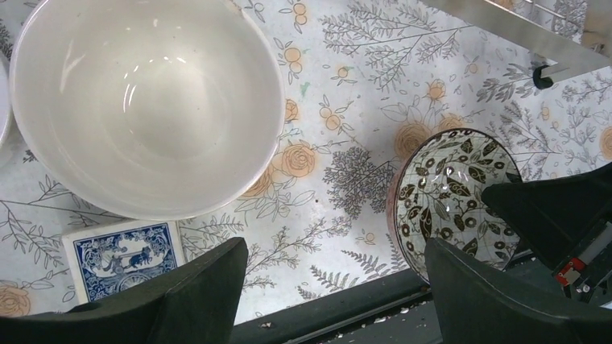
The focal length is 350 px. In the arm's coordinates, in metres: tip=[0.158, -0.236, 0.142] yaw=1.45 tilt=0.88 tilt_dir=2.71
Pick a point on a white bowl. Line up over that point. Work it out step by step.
White bowl: pixel (146, 80)
Where the gripper would land: (281, 213)
Error right in the image: about -0.088 m
Error up in the image: about 0.085 m
Image right, in the arm's axes = (cos(yaw), sin(yaw)) = (cos(1.45), sin(1.45)) = (0.121, 0.993)
Image up, in the arm's axes = (-sin(yaw), cos(yaw)) = (-0.993, 0.121)
Move = error right * image right + error up * image up = -0.088 * (0.121, 0.993) + 0.085 * (-0.993, 0.121) = (-0.095, -0.077) m
Target = tip + move = (0.158, -0.236) + (-0.095, -0.077) = (0.063, -0.313) m
Distance to move = sqrt((-0.095)^2 + (-0.077)^2) = 0.122 m
Already lined up (within 0.02 m)? 0.122 >= 0.02, so no
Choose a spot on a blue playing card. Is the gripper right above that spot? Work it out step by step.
Blue playing card: pixel (124, 253)
Where the gripper would land: (281, 213)
Error right in the image: about -0.105 m
Error up in the image: about -0.022 m
Image right, in the arm's axes = (cos(yaw), sin(yaw)) = (cos(1.45), sin(1.45)) = (0.121, 0.993)
Image up, in the arm's axes = (-sin(yaw), cos(yaw)) = (-0.993, 0.121)
Move = error right * image right + error up * image up = -0.105 * (0.121, 0.993) + (-0.022) * (-0.993, 0.121) = (0.009, -0.107) m
Target = tip + move = (0.158, -0.236) + (0.009, -0.107) = (0.167, -0.343) m
Distance to move = sqrt(0.009^2 + (-0.107)^2) = 0.107 m
Lined up (within 0.02 m)? 0.107 >= 0.02, so no
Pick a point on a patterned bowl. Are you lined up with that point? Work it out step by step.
Patterned bowl: pixel (461, 161)
Where the gripper would land: (281, 213)
Error right in the image: about 0.140 m
Error up in the image: about 0.042 m
Image right, in the arm's axes = (cos(yaw), sin(yaw)) = (cos(1.45), sin(1.45)) = (0.121, 0.993)
Image up, in the arm's axes = (-sin(yaw), cos(yaw)) = (-0.993, 0.121)
Move = error right * image right + error up * image up = 0.140 * (0.121, 0.993) + 0.042 * (-0.993, 0.121) = (-0.025, 0.144) m
Target = tip + move = (0.158, -0.236) + (-0.025, 0.144) = (0.133, -0.092) m
Distance to move = sqrt((-0.025)^2 + 0.144^2) = 0.146 m
Lined up (within 0.02 m)? 0.146 >= 0.02, so no
